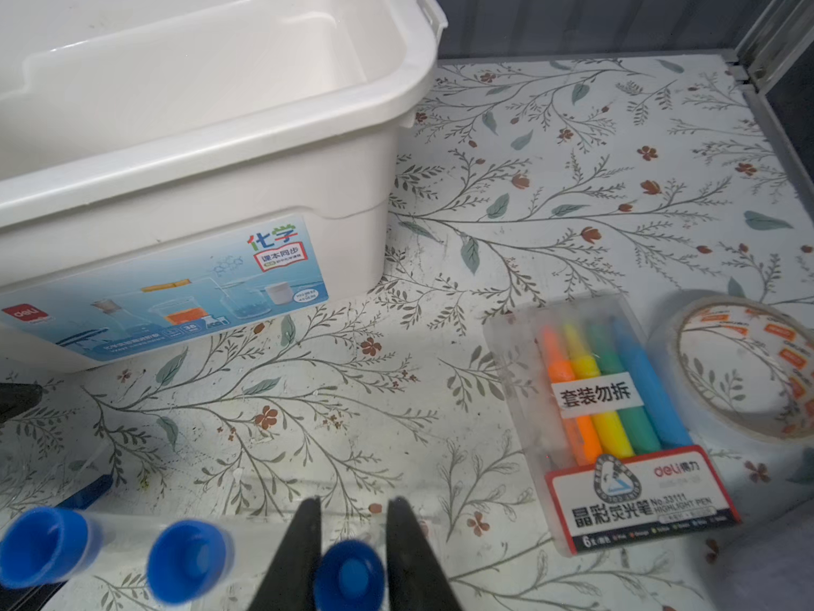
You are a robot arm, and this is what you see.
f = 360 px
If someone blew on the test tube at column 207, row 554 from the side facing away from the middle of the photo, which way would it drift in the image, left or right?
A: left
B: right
B
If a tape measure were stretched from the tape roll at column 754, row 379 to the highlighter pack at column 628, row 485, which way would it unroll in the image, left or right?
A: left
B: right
A
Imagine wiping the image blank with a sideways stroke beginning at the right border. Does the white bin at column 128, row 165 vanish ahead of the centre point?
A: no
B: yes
A
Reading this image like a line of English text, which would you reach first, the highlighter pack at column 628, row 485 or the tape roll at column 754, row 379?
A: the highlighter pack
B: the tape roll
A
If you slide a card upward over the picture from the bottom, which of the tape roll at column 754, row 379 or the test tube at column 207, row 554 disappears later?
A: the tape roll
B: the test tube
A
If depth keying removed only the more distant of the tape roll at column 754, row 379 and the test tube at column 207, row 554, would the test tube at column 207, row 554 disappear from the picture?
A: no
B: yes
A
